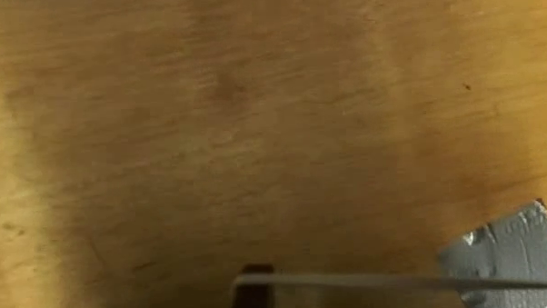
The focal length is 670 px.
Can you tell how far point [484, 223] is from the camera, in cm?
Answer:
It's about 25.7 cm away.
Where along the depth axis is point [240, 154], counting from the camera, in cm?
Answer:
About 25.7 cm.
Point [213, 80] to point [425, 116], how far, in cm?
Answer:
Around 8.3 cm.
Give me the depth of point [211, 120]. (Unit: cm)
Answer:
25.7 cm or so.
